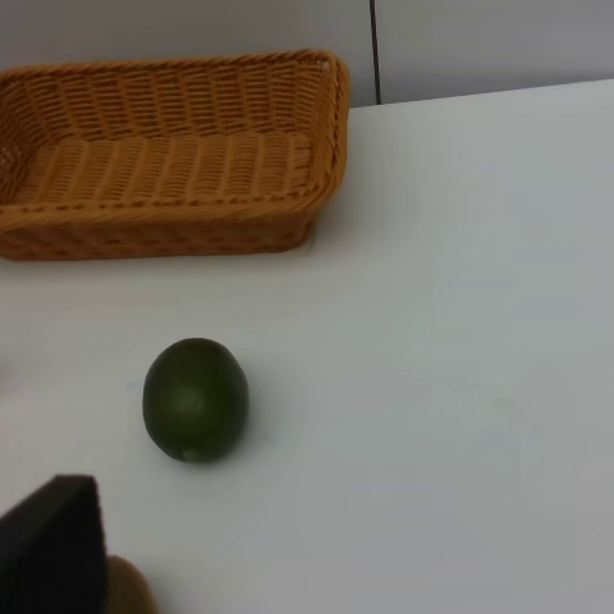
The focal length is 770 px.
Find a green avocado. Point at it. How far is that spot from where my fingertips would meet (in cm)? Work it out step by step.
Where the fingertips would meet: at (378, 510), depth ≈ 12.0 cm
Green avocado: at (196, 399), depth ≈ 40.8 cm
Ahead = object depth - fingertip depth = 40.8 - 12.0 = 28.8 cm
Right of the fingertips ≈ -8.5 cm
Down from the fingertips ≈ 1.6 cm
Total distance = √(ahead² + right² + down²) = √(28.8² + (-8.5)² + 1.6²) = 30.1 cm
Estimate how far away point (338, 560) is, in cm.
39.0
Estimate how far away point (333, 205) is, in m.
0.583
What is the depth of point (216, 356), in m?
0.432
